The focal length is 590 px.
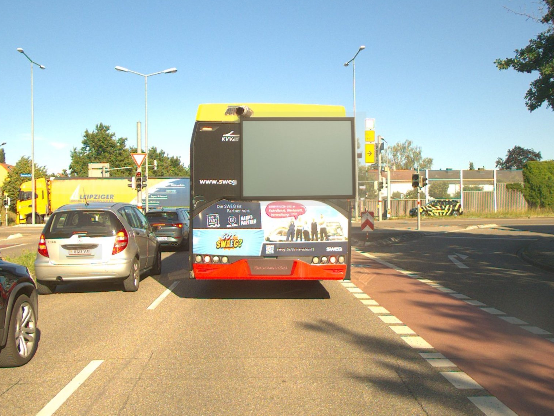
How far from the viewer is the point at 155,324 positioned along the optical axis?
765 centimetres

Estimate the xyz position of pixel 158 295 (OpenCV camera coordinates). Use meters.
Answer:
(-2.03, 1.43, 10.12)

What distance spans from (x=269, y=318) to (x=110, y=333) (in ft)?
6.95

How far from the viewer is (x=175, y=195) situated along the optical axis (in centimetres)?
5105

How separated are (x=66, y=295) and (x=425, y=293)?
6404mm

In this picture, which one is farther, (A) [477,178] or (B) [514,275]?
(A) [477,178]

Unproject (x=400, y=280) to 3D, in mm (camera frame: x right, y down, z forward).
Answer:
(2578, 1437, 12263)

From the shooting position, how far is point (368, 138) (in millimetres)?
30826

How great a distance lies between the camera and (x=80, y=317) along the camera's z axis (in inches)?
324

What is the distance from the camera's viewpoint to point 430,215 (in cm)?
4631

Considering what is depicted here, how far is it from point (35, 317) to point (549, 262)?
1323 centimetres

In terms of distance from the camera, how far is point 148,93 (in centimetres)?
3281

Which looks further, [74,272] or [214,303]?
[74,272]

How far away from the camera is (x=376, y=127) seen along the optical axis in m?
30.7

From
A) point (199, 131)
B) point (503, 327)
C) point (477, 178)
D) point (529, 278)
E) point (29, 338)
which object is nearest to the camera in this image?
point (29, 338)

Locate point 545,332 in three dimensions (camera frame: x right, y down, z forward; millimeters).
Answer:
(3360, 1478, 7367)

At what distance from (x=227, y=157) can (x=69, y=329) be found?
10.8 ft

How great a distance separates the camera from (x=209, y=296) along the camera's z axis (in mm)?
9896

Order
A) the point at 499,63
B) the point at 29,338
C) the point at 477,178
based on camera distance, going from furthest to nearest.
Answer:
the point at 477,178 → the point at 499,63 → the point at 29,338

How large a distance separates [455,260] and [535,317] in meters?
8.66

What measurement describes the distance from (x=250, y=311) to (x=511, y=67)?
9.94 m

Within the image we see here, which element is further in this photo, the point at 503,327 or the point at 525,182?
the point at 525,182

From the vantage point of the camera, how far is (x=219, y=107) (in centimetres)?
913
